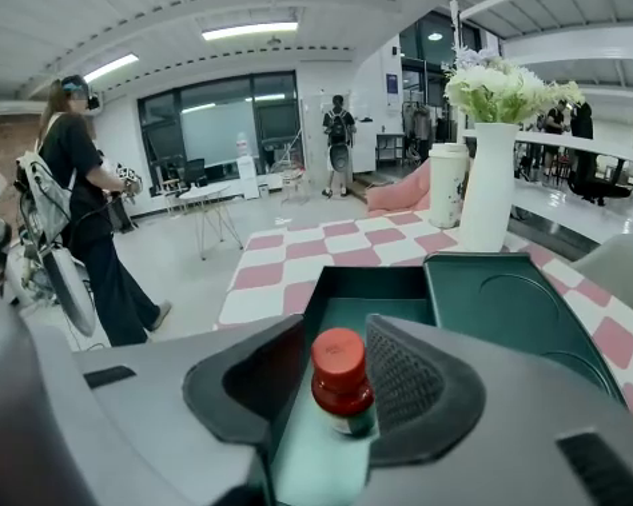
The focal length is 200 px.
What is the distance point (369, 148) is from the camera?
358.1cm

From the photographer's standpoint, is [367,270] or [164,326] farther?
[164,326]

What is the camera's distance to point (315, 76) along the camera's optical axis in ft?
10.340

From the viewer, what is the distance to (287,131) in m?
3.828

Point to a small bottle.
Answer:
(341, 381)

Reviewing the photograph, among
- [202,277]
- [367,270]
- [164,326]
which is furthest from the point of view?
[202,277]

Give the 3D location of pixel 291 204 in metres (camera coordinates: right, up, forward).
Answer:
(-0.434, 0.819, 3.398)

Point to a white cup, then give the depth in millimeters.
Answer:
(445,184), 365 millimeters

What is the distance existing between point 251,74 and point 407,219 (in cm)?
473.5

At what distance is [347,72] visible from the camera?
315.4cm

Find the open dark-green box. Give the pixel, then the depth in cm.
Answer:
[377, 282], 26.1 cm

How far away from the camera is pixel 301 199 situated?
141.61 inches

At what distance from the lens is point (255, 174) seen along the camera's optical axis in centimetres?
376.1

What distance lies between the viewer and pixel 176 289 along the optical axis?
167.6 cm

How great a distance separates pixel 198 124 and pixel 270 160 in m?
1.797

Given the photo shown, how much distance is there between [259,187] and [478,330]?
14.181ft

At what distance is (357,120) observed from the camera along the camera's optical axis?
11.257 ft

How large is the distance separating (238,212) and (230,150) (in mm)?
1709

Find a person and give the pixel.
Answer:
(82, 228)

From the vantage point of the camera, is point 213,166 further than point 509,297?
Yes

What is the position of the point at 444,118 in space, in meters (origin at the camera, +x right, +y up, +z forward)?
(3.309, 3.420, 3.880)
